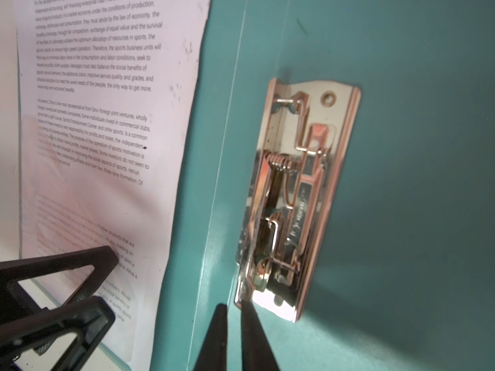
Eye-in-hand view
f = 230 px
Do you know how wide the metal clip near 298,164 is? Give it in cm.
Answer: roughly 3.5 cm
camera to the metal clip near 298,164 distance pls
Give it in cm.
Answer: roughly 9.7 cm
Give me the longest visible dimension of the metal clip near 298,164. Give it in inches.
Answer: roughly 3.9 in
